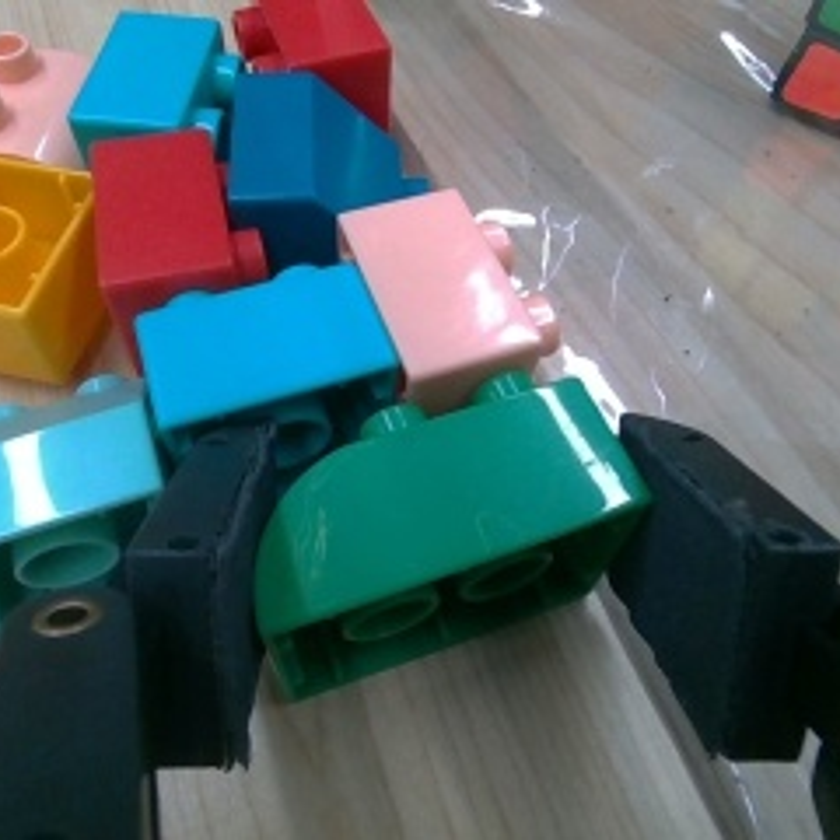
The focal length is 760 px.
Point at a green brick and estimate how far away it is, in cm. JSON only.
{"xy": [446, 516], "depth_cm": 7.6}
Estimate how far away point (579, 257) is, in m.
0.151
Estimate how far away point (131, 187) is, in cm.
11.6
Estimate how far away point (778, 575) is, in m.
0.068
